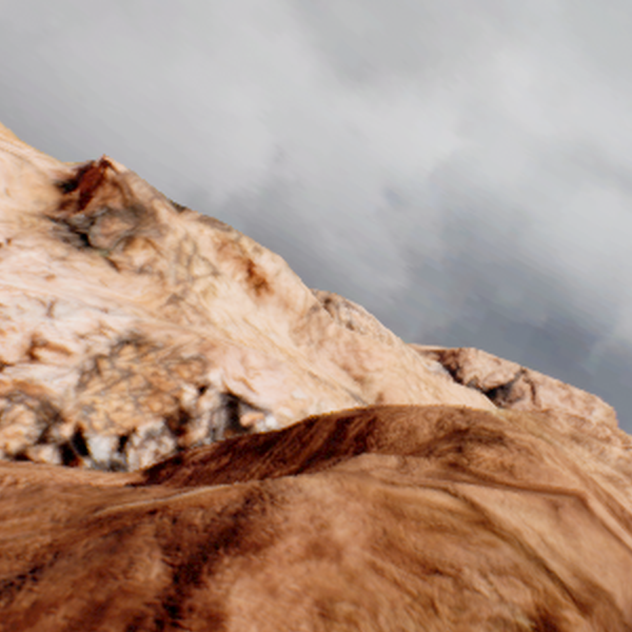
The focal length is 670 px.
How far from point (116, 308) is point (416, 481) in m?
24.3

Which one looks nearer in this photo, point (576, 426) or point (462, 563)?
point (462, 563)

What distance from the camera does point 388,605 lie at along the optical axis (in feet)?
16.7

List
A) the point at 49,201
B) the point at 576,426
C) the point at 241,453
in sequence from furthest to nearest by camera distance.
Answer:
the point at 49,201 > the point at 576,426 > the point at 241,453

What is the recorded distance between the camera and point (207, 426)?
994 inches

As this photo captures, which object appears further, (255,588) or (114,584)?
(114,584)

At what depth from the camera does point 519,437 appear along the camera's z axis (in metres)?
10.0

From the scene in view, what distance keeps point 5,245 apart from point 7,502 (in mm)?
27584

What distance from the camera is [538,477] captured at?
8894mm

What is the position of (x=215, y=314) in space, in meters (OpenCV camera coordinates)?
(-4.58, -0.32, 34.95)

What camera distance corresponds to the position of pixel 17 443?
75.8 ft

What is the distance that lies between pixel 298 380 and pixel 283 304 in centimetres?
1293

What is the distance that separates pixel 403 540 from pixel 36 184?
3754cm

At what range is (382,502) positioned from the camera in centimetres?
677

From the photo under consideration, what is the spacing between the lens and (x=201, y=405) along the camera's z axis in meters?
25.1

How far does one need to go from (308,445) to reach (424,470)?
121 inches

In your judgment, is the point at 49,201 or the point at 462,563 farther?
the point at 49,201

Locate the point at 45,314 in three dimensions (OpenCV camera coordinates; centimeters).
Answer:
(-903, -31, 2566)

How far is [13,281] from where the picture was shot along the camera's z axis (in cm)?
2640

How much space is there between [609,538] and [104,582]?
4908 millimetres

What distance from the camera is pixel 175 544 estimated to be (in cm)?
581

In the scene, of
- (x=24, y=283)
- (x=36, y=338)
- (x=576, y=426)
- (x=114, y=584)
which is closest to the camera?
(x=114, y=584)

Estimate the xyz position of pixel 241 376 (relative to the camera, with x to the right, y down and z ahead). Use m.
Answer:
(-2.52, 2.03, 26.88)
